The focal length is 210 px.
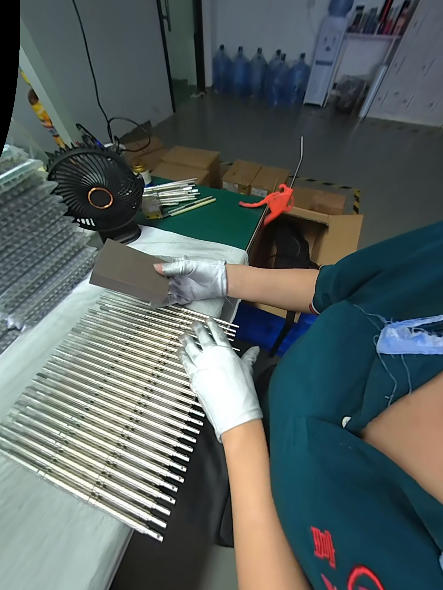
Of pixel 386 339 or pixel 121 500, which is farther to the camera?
pixel 121 500

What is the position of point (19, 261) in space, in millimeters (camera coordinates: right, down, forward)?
(-306, -51, 316)

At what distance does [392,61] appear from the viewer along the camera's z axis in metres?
1.148

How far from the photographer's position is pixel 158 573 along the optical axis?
2.447ft

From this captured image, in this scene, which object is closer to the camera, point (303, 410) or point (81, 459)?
point (303, 410)

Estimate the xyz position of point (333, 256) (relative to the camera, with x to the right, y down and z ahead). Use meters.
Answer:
(0.345, -0.120, 0.644)

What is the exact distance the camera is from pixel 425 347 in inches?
5.73

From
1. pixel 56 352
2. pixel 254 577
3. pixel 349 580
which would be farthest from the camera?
pixel 56 352

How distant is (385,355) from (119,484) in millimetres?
314

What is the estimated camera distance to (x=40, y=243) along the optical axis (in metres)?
0.333

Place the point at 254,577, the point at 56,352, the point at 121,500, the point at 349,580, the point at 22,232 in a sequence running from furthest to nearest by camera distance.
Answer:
the point at 56,352 → the point at 22,232 → the point at 121,500 → the point at 254,577 → the point at 349,580

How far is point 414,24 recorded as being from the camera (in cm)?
94.4

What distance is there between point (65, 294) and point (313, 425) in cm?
46.1

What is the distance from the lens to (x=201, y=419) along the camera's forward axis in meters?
0.277

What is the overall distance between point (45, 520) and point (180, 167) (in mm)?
1482

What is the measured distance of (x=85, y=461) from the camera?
257 millimetres

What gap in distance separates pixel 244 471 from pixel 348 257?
0.288m

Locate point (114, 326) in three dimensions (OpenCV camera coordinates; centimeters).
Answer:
(-18.5, 5.4, 36.1)

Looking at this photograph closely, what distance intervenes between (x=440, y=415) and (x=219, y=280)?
263 millimetres

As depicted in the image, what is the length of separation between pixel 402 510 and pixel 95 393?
1.116 ft

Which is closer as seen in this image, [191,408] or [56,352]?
[191,408]

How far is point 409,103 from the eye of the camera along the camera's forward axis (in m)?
1.629

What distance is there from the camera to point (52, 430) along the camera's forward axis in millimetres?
278
